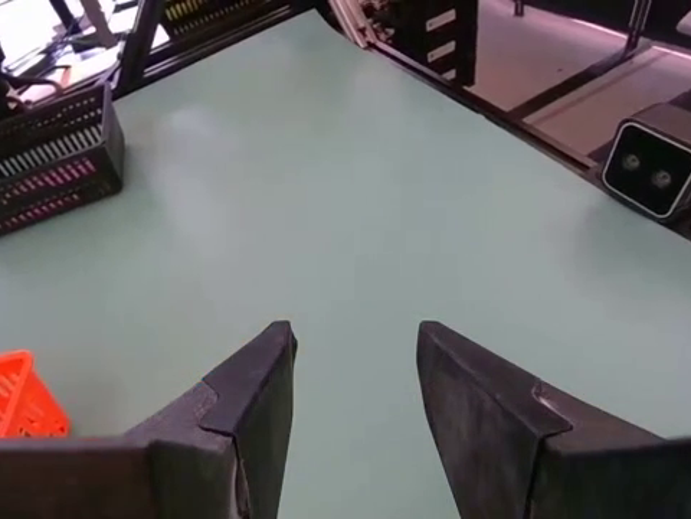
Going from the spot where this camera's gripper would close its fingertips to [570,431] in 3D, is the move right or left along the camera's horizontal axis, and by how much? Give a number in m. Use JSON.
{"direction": "right", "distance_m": 0.026}

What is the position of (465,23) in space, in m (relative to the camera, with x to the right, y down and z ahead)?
(0.162, -0.319, 0.644)

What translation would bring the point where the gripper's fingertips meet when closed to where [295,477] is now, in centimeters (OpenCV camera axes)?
(-2.6, 8.2, 10.5)

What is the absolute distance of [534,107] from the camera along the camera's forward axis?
201.0 cm

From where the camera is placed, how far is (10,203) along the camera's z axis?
0.36 metres

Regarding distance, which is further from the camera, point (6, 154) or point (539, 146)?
point (6, 154)

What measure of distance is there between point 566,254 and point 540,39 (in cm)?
248.4

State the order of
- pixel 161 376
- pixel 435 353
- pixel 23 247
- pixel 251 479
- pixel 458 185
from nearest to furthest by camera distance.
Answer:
pixel 251 479
pixel 435 353
pixel 161 376
pixel 458 185
pixel 23 247

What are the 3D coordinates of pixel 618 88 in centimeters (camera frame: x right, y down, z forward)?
(111.9, -70.3, 199.5)

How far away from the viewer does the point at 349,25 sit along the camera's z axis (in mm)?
485

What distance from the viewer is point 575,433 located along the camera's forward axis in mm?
60

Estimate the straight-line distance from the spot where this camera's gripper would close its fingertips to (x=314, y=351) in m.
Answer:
0.15

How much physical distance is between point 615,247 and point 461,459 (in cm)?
23.0

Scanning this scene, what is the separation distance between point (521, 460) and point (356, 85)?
0.41 meters

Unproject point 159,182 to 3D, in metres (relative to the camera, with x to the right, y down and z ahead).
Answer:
(-0.160, -0.066, 0.388)

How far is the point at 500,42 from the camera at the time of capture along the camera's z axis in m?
2.40

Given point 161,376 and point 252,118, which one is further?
point 252,118

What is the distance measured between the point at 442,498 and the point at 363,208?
18.7 centimetres

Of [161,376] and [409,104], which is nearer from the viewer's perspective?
[161,376]

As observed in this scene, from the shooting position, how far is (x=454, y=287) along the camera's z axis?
0.885 feet

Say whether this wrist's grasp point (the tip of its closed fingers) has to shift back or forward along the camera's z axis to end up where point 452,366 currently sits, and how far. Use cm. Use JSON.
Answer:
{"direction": "back", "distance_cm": 2.4}

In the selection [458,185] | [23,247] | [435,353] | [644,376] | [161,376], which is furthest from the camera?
[23,247]

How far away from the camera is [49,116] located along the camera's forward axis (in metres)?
0.43

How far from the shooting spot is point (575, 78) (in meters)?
2.09

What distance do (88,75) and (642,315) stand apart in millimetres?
593

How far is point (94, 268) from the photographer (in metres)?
0.33

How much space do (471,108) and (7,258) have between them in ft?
1.28
